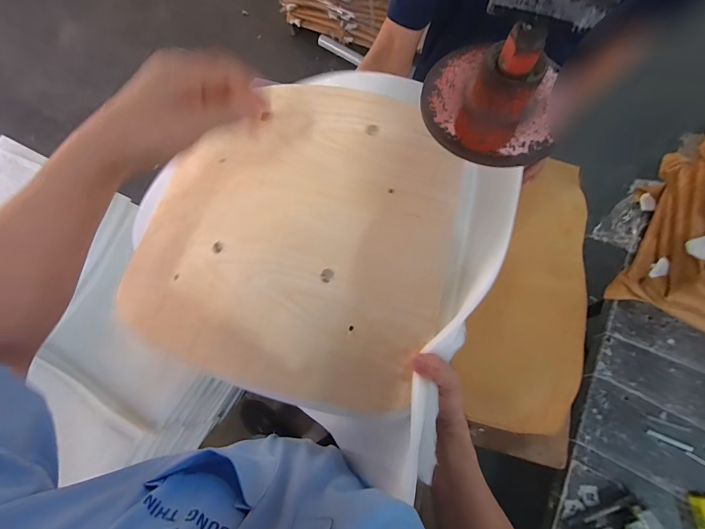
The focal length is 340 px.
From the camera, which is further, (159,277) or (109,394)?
(109,394)

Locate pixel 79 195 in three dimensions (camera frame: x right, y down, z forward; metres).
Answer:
(-0.238, -0.060, 0.289)

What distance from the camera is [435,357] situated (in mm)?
407

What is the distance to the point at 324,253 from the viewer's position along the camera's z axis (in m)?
0.459

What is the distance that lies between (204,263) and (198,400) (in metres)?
0.893

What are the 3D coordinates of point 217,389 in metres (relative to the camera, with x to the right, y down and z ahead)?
(-0.517, 0.481, 1.271)

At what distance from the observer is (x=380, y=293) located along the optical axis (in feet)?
1.424

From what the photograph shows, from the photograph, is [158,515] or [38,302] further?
[38,302]

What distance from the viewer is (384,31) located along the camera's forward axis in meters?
0.602

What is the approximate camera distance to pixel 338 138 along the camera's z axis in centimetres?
49.8

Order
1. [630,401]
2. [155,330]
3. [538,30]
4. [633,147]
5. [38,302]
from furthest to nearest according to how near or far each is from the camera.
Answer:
[633,147]
[630,401]
[155,330]
[38,302]
[538,30]

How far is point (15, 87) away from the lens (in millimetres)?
1719

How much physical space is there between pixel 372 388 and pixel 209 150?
428 mm

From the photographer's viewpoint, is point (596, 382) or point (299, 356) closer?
point (299, 356)

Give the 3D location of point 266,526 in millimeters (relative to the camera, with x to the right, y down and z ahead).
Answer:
(-64, 194, 244)

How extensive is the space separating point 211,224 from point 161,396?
774 millimetres

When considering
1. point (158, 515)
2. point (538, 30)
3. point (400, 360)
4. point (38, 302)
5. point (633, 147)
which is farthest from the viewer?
point (633, 147)

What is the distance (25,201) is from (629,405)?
127.4cm

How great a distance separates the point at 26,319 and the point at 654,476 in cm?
128.7

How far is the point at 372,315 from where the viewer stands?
0.431m

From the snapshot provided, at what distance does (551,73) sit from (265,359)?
0.439 m

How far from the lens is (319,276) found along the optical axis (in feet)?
1.477

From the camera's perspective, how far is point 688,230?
92.6cm
